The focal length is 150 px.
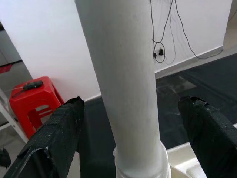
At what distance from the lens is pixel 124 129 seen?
0.309ft

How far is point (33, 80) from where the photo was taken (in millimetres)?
1023

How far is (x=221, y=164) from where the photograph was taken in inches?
2.54

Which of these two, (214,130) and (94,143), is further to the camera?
(94,143)

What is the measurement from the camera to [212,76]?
0.38 metres

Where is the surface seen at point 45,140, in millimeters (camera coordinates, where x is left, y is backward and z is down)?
(30, -62, 22)

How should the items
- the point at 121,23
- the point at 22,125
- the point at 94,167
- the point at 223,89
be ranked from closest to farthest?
the point at 121,23 < the point at 94,167 < the point at 223,89 < the point at 22,125

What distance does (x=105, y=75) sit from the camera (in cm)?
8.2

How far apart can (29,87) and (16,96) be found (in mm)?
87

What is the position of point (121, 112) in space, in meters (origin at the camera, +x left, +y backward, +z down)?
(-0.001, -0.089, 0.015)

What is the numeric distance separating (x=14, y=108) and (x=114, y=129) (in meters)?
1.01

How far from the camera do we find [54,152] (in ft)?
0.21

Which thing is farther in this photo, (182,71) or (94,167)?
(182,71)

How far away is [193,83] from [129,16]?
34.6cm

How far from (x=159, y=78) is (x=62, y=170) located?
1.206 feet

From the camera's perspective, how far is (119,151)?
0.11 meters

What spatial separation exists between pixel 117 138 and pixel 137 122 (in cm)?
2.1

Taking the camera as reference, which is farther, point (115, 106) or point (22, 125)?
point (22, 125)

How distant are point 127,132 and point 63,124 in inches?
1.55

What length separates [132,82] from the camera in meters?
0.08

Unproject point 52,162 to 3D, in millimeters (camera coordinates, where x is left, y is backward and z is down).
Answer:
(27, -61, 30)

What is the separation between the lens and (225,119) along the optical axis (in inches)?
2.85

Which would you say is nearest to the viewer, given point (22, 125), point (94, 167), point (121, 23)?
point (121, 23)
